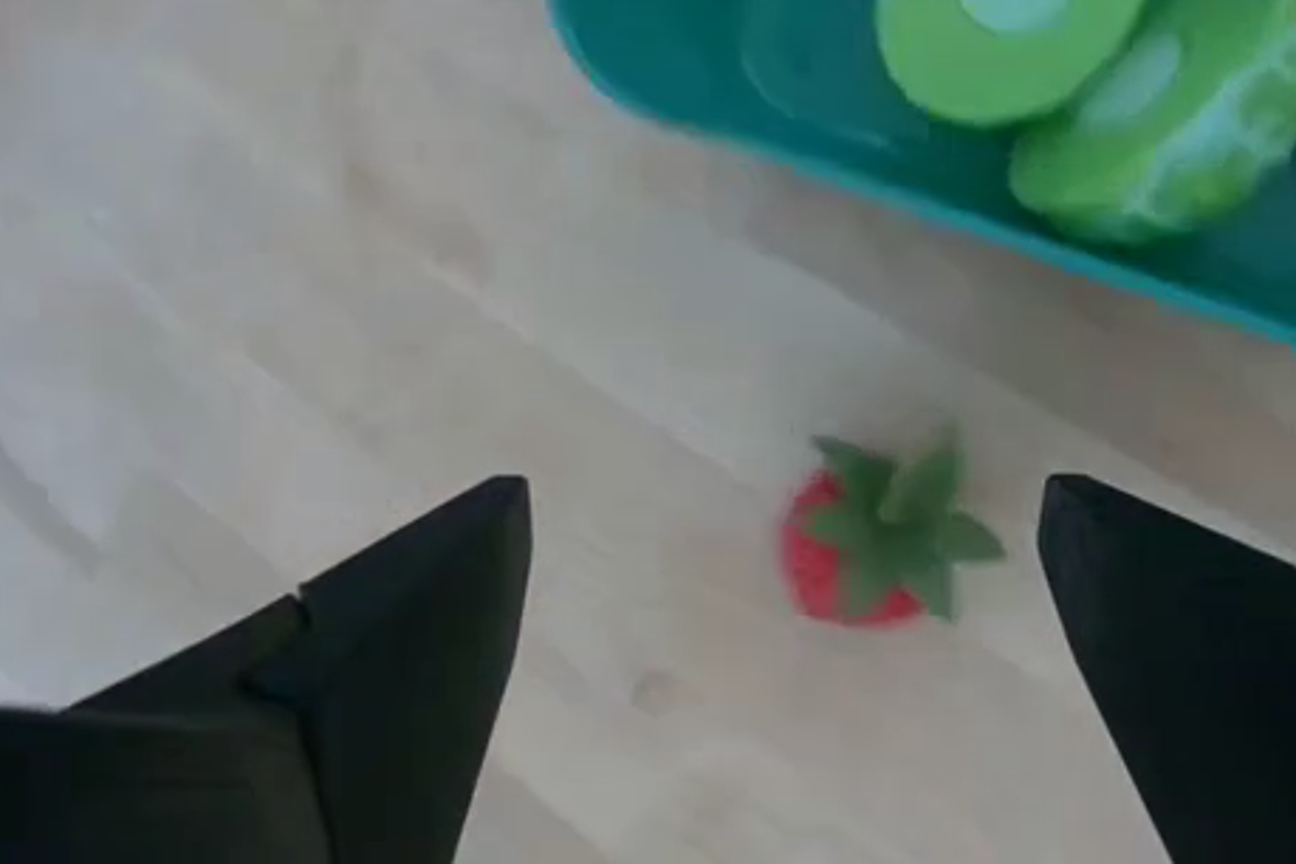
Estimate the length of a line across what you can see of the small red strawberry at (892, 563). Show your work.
Real span ≈ 2.9 cm
Endpoints: (891, 462), (894, 623)
Apparent span = sqrt((894 - 891)^2 + (623 - 462)^2) = 161 px
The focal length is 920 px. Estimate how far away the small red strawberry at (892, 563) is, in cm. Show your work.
Distance = focal length * real span / apparent span = 920 * 2.9 / 161 = 16.6 cm
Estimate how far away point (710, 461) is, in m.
0.20
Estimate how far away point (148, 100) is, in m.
0.25
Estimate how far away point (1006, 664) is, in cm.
17.9
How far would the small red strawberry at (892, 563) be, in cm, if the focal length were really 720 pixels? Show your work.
Distance = focal length * real span / apparent span = 720 * 2.9 / 161 = 13.0 cm
